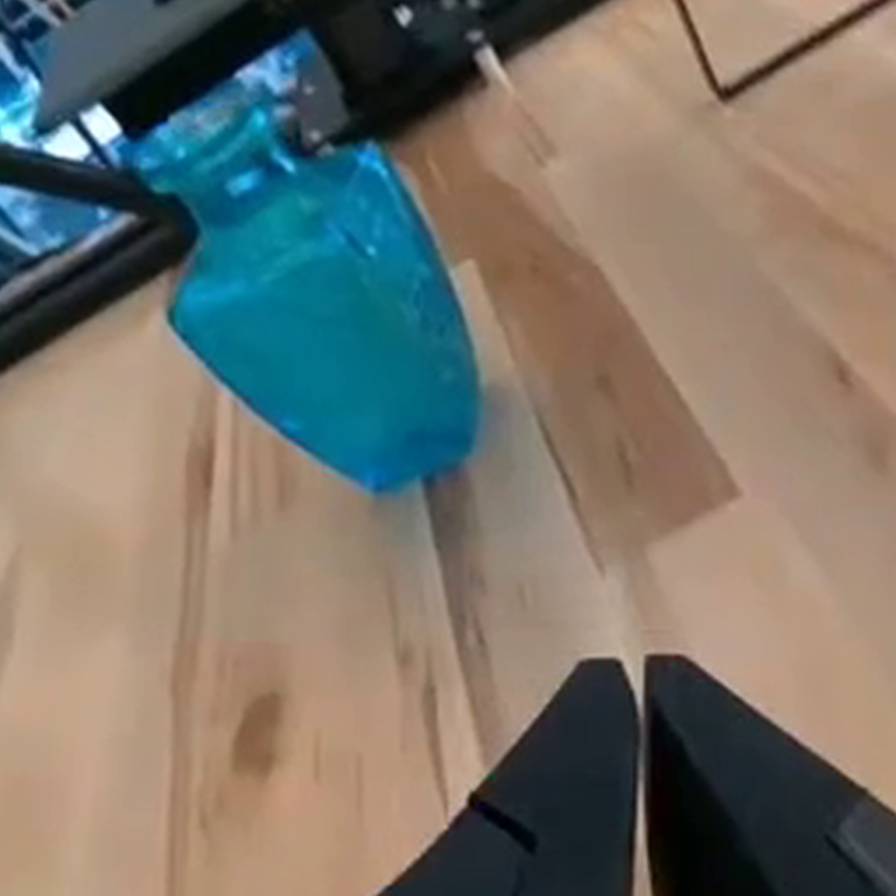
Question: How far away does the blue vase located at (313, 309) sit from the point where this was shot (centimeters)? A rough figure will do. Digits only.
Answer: 33

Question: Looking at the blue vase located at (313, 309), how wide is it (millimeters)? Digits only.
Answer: 81

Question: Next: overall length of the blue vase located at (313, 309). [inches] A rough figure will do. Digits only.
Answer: 5

